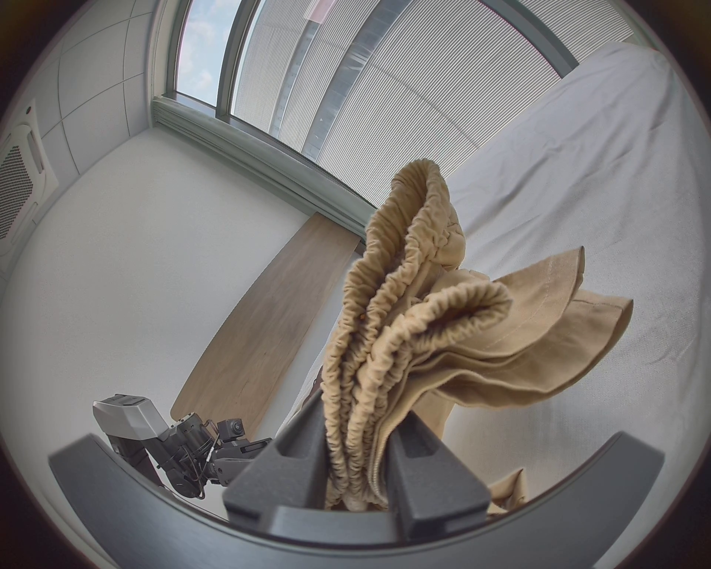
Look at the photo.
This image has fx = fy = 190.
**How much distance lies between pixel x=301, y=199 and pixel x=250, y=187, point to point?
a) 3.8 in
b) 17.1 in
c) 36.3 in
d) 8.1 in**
b

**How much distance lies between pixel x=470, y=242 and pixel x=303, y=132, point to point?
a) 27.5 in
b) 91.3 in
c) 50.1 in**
c

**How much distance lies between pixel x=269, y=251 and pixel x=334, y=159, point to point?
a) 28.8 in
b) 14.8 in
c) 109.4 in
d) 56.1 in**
a

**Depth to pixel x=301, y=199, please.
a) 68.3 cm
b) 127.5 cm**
b

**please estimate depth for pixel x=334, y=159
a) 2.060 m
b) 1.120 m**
b

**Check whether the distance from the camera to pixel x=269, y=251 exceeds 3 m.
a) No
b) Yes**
a

